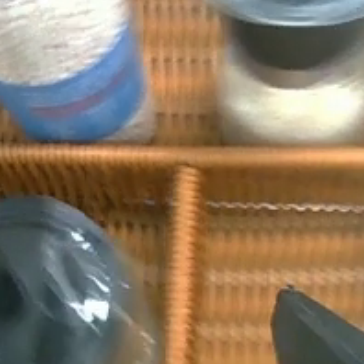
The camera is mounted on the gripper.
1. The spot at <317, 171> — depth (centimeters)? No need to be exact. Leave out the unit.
27
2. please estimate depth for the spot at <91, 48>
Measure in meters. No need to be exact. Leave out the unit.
0.23
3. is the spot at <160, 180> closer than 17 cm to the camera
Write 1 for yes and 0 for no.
0
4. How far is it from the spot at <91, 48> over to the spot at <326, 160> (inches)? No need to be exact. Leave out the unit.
4
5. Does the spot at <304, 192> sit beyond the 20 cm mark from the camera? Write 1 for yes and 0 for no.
1
